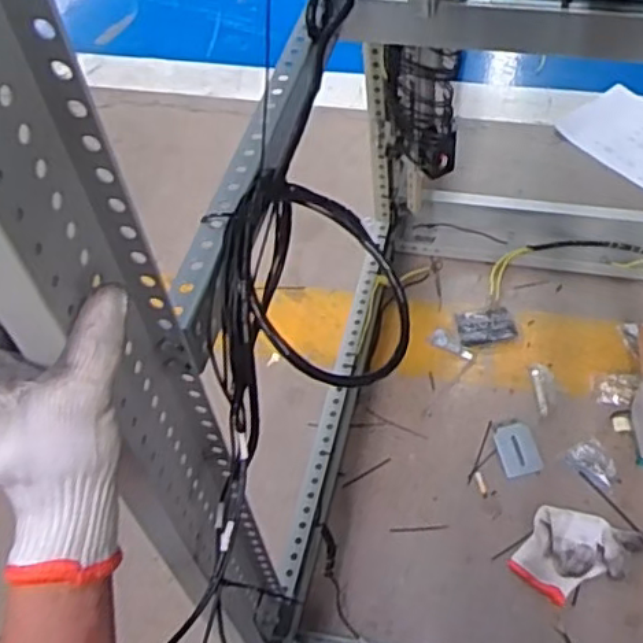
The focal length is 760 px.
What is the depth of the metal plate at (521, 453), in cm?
107.4
